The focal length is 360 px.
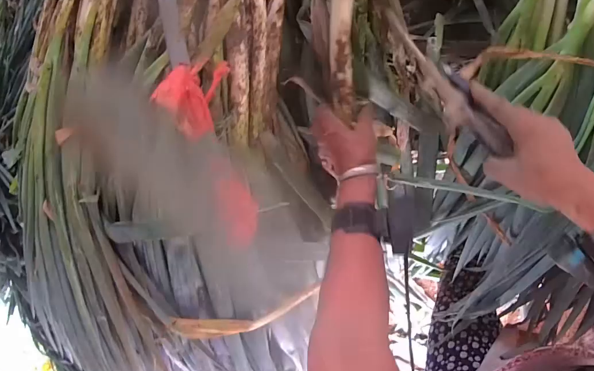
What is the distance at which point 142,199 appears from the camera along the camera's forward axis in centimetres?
42.8

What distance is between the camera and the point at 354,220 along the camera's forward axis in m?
0.390

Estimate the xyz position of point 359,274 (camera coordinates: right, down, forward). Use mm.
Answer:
(62, 93, 359)

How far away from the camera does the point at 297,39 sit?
50.5 cm

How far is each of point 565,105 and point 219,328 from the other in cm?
56.3

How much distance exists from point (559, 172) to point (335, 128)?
0.890 ft

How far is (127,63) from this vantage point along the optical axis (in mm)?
426

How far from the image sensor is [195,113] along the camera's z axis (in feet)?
1.195

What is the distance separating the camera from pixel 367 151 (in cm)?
42.7

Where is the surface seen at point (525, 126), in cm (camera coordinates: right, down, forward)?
(20.7, -5.4, 27.2)

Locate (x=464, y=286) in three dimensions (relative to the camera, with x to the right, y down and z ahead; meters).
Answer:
(0.320, 0.208, 0.625)

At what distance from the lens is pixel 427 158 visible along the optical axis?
0.578 metres

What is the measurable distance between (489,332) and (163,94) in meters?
0.614

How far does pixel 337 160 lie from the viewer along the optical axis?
43.1 cm

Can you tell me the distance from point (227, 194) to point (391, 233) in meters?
0.201

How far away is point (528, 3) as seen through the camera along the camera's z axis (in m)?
0.368
